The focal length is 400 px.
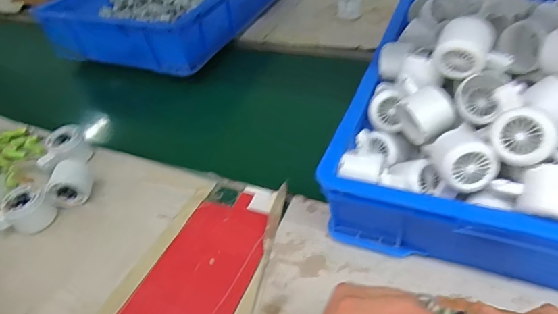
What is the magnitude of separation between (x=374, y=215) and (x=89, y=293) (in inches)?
14.49

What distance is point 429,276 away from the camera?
1.557ft

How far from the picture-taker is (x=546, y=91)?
0.410 m

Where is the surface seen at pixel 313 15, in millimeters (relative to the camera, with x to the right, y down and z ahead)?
(88, -355, 991)

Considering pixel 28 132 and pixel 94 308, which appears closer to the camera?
pixel 94 308

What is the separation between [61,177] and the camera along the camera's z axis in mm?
643

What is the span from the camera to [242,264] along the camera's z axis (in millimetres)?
528

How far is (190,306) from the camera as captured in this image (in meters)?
0.496

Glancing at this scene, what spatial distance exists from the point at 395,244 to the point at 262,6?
2.552 feet

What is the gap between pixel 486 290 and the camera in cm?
45.5

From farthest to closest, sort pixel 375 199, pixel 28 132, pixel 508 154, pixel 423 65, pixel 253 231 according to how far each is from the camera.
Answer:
pixel 28 132 > pixel 253 231 > pixel 423 65 > pixel 375 199 > pixel 508 154

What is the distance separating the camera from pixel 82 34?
3.242 feet

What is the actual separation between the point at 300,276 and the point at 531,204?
0.269 meters

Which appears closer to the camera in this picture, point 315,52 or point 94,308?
point 94,308

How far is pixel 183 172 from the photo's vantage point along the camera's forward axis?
0.674 meters

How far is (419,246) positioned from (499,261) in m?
0.090

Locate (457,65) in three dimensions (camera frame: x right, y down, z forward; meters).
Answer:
(0.206, -0.105, 0.449)

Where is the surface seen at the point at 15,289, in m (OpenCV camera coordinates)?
(-0.337, 0.169, 0.541)

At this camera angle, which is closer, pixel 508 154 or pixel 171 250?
pixel 508 154

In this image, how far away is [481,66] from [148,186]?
504 mm

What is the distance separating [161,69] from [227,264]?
48.3cm

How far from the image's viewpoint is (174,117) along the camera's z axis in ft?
4.452

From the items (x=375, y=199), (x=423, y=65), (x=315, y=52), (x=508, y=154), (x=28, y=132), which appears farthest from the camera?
(x=315, y=52)
